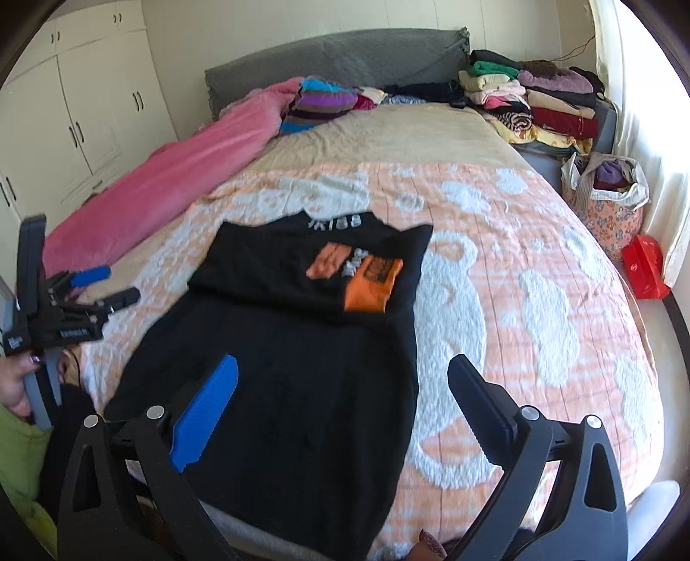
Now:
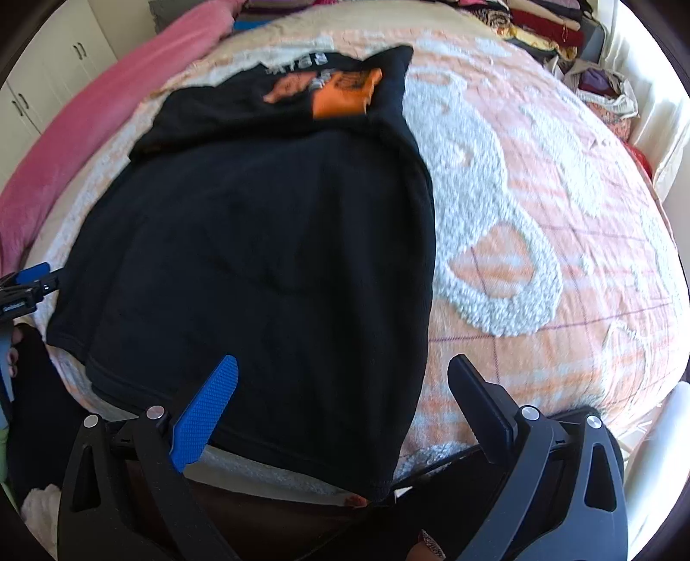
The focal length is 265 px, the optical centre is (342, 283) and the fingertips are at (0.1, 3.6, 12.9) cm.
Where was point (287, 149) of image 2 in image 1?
[322, 340]
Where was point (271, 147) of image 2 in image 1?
[311, 332]
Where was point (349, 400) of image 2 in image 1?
[345, 513]
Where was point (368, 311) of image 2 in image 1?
[363, 470]
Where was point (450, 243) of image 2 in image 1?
[424, 430]
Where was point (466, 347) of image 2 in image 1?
[422, 492]
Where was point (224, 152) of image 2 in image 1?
[274, 324]
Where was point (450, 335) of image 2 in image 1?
[413, 484]
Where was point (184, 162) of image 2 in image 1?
[240, 321]
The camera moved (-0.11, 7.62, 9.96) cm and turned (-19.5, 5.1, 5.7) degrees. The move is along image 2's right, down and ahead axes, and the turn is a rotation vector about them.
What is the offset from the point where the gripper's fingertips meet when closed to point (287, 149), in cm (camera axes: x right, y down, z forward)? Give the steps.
In image 1: (322, 340)
Lens distortion: too large to triangulate
Depth by eye ≈ 19.3 cm
Right of the camera ≈ -4.5 cm
Down from the camera ≈ -11.0 cm
From the fingertips = (right, down, depth) − fingertips = (-4.5, -11.0, 19.3) − (0.1, 3.6, 12.9) = (-4.6, -14.6, 6.4) cm
Between the fingers? no
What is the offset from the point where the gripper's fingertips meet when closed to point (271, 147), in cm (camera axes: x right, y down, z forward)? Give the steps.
In image 1: (311, 332)
Lens distortion: too large to triangulate
Depth by eye ≈ 20.2 cm
Right of the camera ≈ -6.1 cm
Down from the camera ≈ -11.8 cm
From the fingertips = (right, down, depth) − fingertips = (-6.1, -11.8, 20.2) − (0.1, 3.6, 12.9) = (-6.2, -15.4, 7.3) cm
Between the fingers? no
